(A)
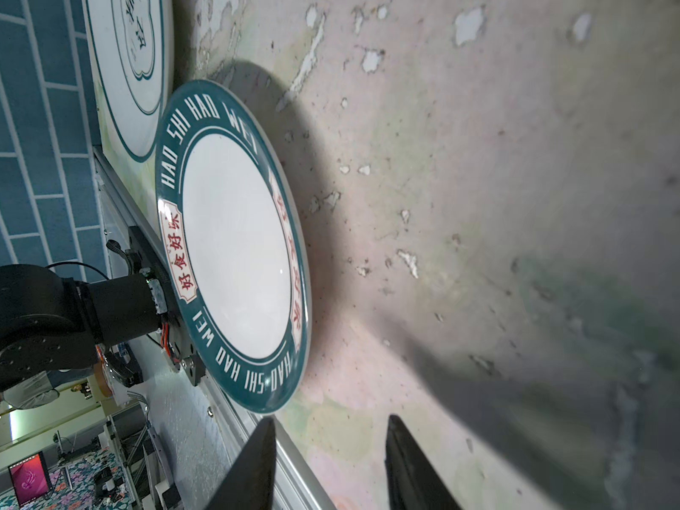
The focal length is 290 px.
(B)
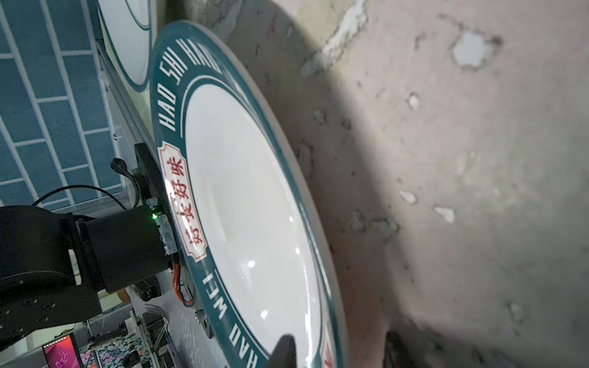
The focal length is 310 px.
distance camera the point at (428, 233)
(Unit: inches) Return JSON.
{"value_in": 2.8}
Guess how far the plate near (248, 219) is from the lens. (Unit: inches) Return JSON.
{"value_in": 6.2}
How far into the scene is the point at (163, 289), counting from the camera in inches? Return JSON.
{"value_in": 21.7}
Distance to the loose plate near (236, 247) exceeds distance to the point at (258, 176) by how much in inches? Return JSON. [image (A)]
{"value_in": 1.3}
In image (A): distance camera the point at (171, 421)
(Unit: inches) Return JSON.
{"value_in": 17.2}
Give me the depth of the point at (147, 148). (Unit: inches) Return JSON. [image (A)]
{"value_in": 9.0}
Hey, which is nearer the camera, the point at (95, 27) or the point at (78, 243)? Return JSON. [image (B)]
{"value": "point at (78, 243)"}
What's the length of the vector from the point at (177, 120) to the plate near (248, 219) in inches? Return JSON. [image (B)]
{"value_in": 2.6}
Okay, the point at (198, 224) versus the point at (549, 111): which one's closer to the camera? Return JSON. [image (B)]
{"value": "point at (549, 111)"}
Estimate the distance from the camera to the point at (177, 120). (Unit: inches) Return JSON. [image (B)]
{"value_in": 7.0}
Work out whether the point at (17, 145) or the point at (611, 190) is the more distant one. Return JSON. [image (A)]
{"value": "point at (17, 145)"}
